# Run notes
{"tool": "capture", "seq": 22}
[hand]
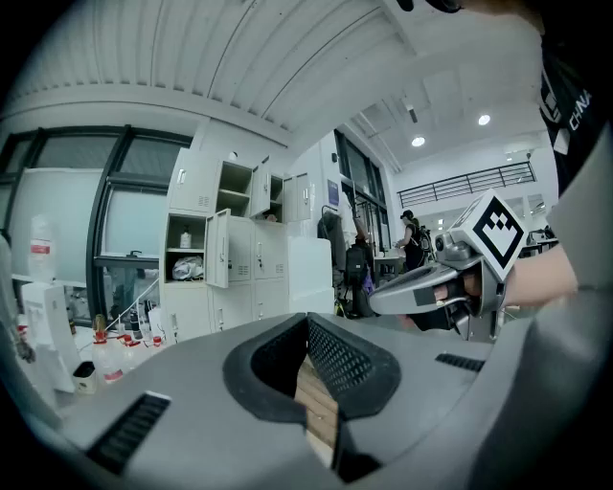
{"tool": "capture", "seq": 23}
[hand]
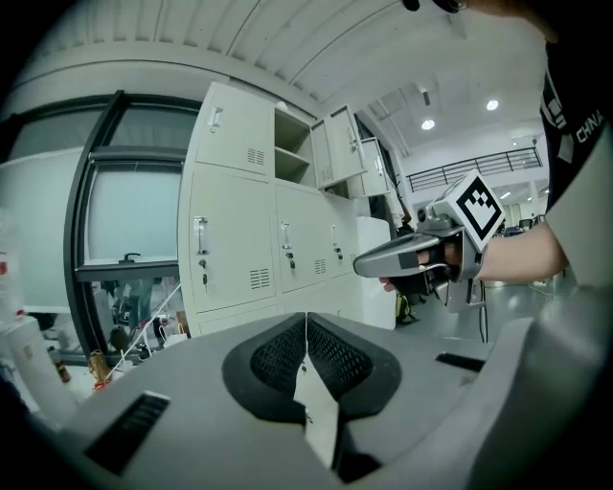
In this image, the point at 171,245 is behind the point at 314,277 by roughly 0.17 m.
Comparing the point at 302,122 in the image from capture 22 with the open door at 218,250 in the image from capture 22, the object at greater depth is the point at 302,122 in the image from capture 22.
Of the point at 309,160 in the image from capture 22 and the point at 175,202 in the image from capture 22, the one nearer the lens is the point at 175,202 in the image from capture 22.
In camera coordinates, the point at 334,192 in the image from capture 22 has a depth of 2.55 m.
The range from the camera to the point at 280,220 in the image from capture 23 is 0.55 m.
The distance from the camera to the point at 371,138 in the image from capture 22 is 4.30 m.
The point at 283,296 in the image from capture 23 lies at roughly 0.53 m from the camera.
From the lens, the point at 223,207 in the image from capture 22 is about 1.15 m away.
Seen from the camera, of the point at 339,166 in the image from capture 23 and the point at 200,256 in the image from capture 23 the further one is the point at 339,166 in the image from capture 23.
